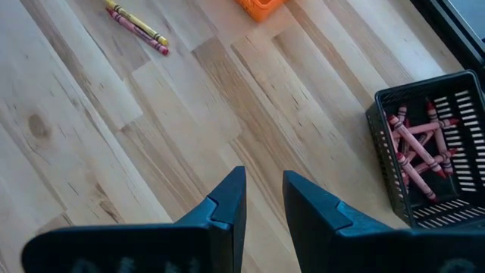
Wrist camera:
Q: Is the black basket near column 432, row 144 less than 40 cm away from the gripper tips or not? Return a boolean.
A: true
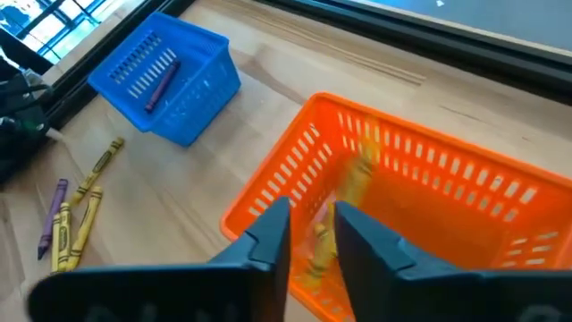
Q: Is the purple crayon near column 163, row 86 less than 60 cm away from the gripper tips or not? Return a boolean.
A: true
